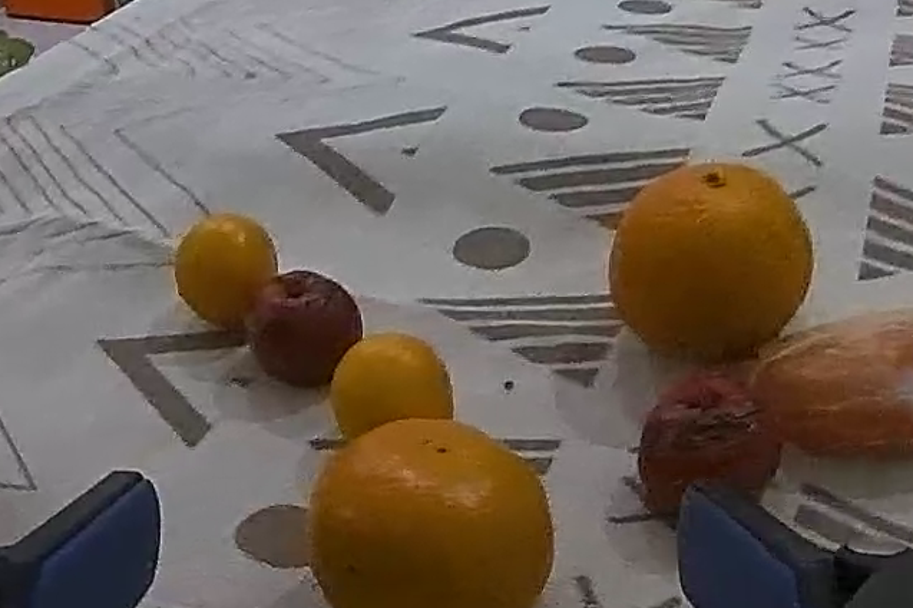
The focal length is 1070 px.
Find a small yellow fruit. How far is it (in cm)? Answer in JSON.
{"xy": [221, 261], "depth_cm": 23.9}
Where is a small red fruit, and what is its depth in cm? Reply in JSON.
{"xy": [707, 429], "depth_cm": 17.5}
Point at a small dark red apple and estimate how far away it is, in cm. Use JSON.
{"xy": [300, 326], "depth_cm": 22.0}
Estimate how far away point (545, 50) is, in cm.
32.9
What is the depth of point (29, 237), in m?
0.288
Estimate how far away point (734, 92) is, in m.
0.287
